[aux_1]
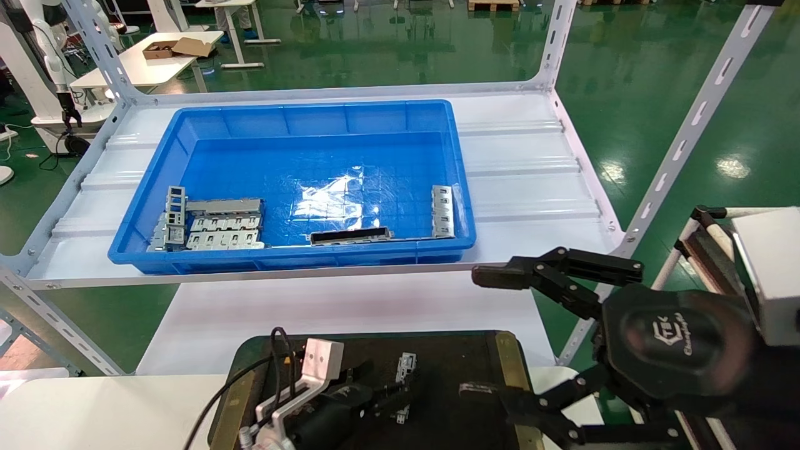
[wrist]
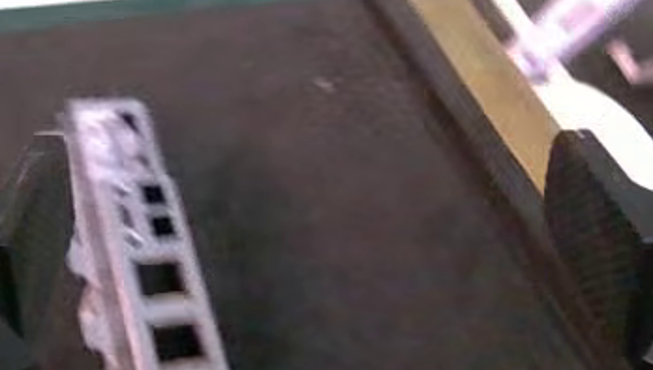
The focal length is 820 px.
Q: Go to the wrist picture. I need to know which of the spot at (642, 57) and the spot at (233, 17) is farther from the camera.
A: The spot at (642, 57).
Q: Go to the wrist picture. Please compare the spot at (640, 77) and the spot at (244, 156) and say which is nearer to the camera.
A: The spot at (244, 156).
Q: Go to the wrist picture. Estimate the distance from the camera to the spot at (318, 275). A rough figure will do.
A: About 12 in.
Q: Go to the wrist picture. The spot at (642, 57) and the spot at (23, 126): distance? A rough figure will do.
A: About 46 in.
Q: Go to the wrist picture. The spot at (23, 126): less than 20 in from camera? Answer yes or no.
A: Yes.
